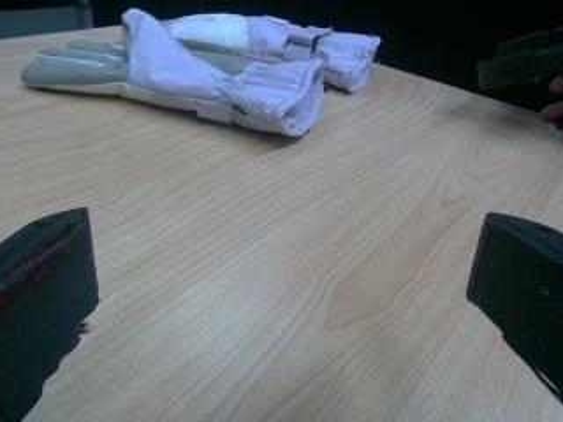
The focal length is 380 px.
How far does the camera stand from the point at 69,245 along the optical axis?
0.236 feet

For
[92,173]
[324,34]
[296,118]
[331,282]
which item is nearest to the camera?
[331,282]

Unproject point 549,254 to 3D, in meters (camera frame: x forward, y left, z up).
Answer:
(0.074, -0.048, -0.008)

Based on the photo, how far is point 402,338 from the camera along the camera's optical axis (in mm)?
159

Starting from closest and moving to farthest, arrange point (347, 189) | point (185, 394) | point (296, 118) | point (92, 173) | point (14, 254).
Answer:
point (14, 254) → point (185, 394) → point (92, 173) → point (347, 189) → point (296, 118)

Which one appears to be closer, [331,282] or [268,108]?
[331,282]

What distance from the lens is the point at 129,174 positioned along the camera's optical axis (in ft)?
0.735

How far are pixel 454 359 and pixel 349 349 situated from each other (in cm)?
4.2

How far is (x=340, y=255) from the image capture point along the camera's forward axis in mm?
194

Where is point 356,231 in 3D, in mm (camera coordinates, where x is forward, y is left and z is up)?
(212, -40, -11)

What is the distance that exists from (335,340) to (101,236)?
118mm

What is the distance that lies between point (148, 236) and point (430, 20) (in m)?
0.459

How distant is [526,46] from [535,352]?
0.396 meters

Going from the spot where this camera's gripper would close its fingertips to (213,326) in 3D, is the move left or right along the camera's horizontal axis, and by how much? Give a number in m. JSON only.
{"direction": "left", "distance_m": 0.026}

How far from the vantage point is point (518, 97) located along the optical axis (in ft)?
1.420

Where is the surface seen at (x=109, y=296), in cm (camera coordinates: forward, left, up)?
(15.2, 7.1, -3.5)

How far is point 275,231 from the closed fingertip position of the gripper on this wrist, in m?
0.088

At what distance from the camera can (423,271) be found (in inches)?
7.61

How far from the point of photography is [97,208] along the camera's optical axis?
0.640 feet

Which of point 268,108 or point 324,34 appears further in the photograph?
point 324,34

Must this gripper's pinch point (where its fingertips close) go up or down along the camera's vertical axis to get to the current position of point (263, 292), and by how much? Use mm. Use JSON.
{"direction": "down", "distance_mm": 28}

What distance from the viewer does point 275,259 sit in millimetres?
185

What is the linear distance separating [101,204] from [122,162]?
0.045m

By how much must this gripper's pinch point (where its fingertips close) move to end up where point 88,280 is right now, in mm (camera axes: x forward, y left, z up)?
(-35, 41, -7)

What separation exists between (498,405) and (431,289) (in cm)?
5.4

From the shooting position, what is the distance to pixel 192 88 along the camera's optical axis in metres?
0.276
